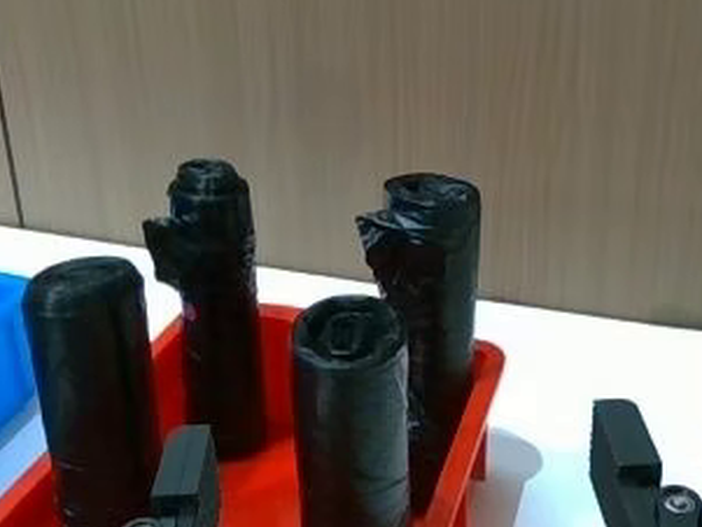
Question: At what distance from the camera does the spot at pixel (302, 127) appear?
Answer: 65.0 cm.

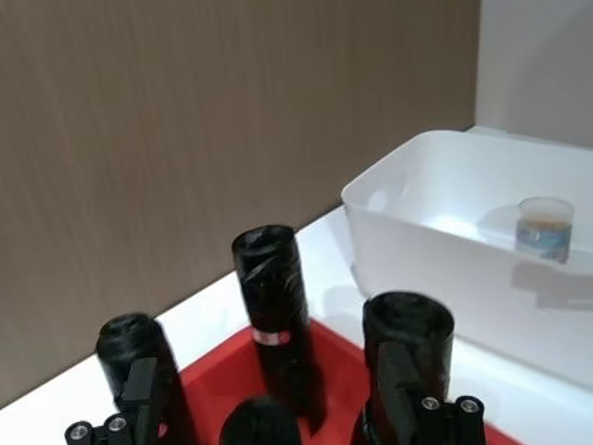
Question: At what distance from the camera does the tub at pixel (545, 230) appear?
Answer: 51.8 cm.

